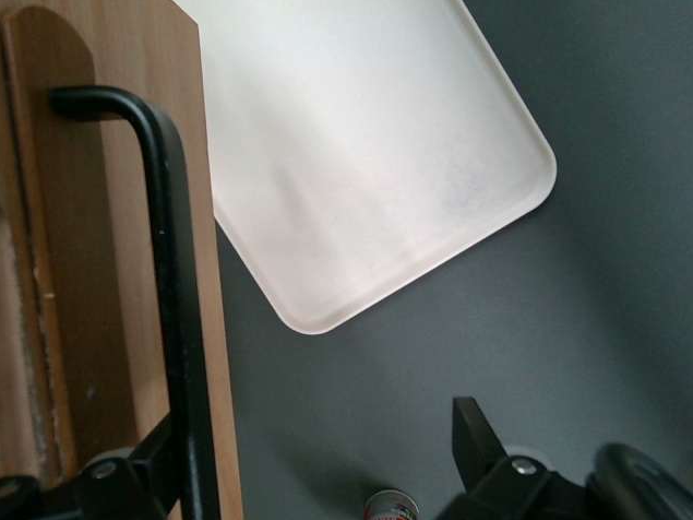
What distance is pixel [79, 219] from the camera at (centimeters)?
12.7 centimeters
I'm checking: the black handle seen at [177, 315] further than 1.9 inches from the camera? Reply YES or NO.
YES
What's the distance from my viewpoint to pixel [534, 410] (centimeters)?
37.4 centimeters
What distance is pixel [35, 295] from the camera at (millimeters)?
112 millimeters
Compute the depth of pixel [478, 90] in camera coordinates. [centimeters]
33.9 centimeters
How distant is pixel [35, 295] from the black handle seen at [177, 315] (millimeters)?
38 millimeters
